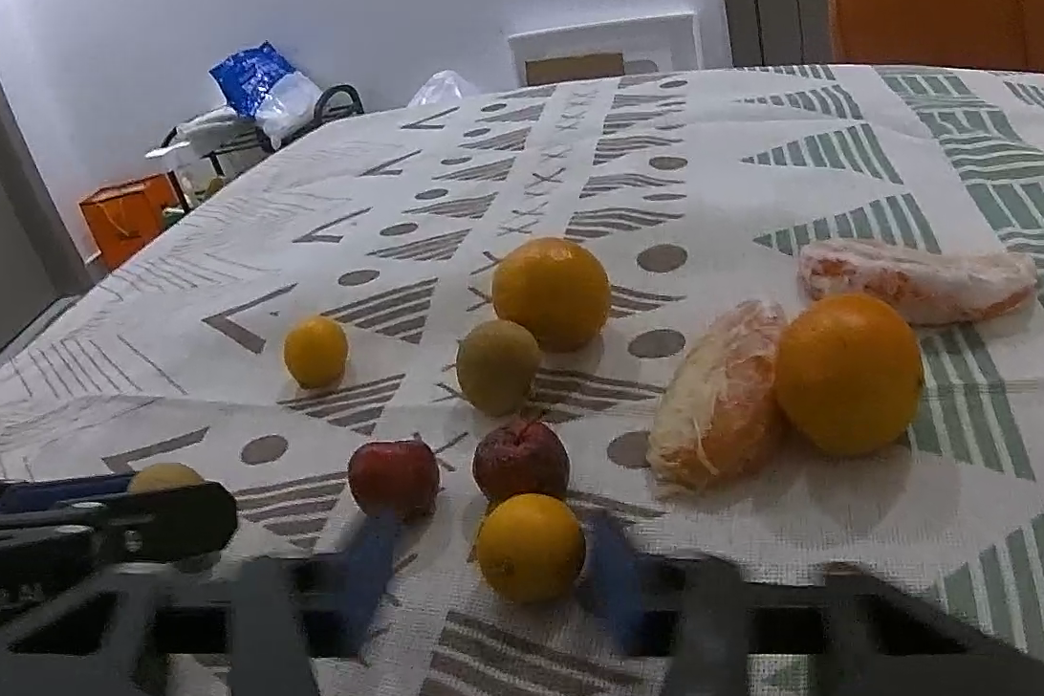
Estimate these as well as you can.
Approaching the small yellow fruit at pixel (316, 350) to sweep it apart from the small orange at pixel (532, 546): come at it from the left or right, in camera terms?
right

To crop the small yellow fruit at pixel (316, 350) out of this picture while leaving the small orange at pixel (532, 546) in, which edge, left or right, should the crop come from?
left

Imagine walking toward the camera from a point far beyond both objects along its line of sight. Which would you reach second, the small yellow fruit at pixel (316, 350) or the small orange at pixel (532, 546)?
the small orange

